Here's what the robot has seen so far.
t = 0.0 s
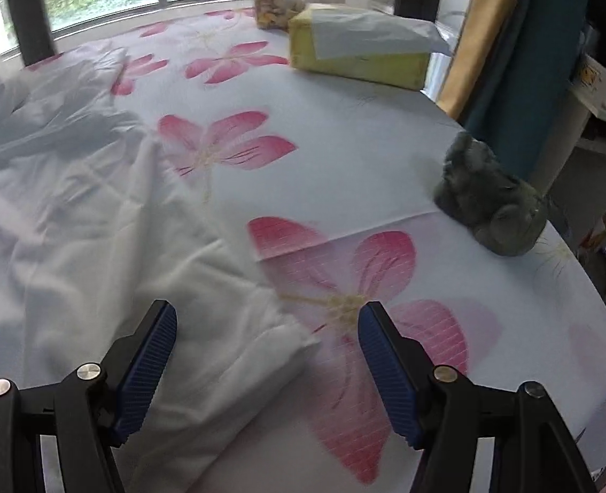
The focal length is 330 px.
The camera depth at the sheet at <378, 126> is 20.1 cm.
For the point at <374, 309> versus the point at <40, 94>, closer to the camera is the point at <374, 309>.
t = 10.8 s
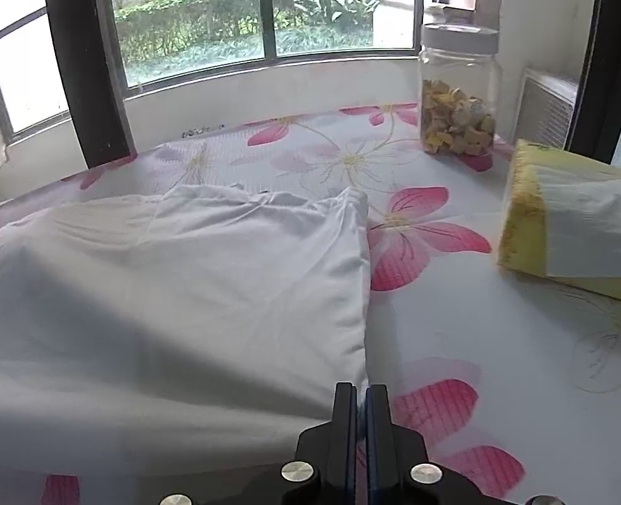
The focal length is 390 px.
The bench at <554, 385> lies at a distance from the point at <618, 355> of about 4.5 cm.
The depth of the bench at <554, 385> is 13.9 cm.
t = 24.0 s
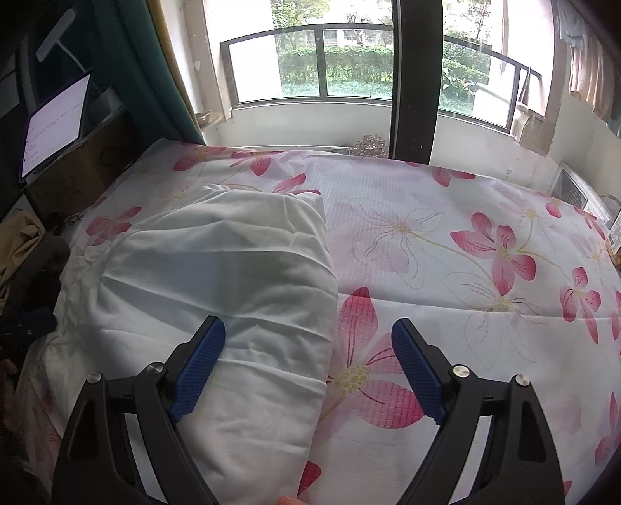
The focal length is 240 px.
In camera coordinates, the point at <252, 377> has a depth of 9.8 cm.
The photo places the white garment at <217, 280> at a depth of 12.2 cm.
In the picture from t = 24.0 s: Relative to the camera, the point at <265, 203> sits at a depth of 15.0 cm.
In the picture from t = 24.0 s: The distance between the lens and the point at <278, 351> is 10.6 cm.
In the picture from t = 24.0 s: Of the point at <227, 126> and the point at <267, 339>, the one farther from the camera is the point at <227, 126>.
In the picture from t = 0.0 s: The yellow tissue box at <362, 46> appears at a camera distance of 21.2 cm.
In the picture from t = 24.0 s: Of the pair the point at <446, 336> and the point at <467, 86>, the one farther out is the point at <467, 86>.
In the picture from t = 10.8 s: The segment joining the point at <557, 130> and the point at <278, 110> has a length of 132.9 cm.
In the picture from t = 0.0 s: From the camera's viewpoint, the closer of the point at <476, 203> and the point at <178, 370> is the point at <178, 370>.
